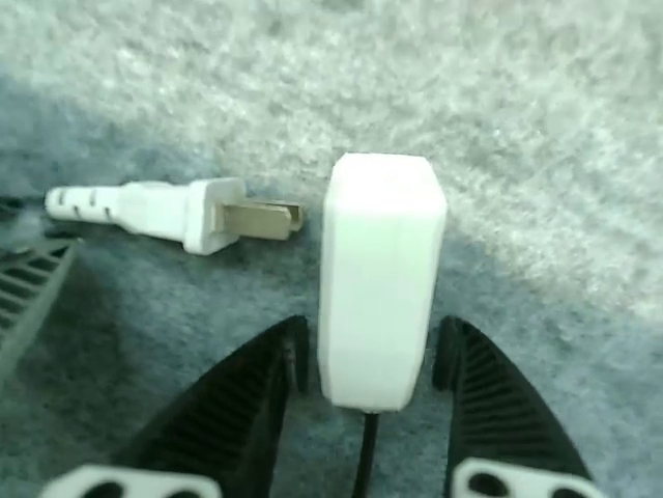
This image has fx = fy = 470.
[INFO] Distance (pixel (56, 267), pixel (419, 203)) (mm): 91
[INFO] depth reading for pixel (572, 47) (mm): 120
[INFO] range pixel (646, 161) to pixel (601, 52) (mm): 32
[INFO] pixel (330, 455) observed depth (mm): 153
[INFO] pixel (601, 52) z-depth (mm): 120
